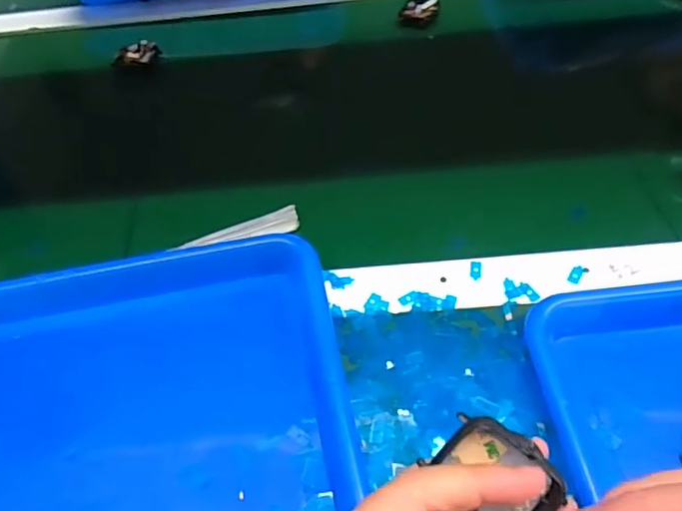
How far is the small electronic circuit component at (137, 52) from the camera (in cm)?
60.6
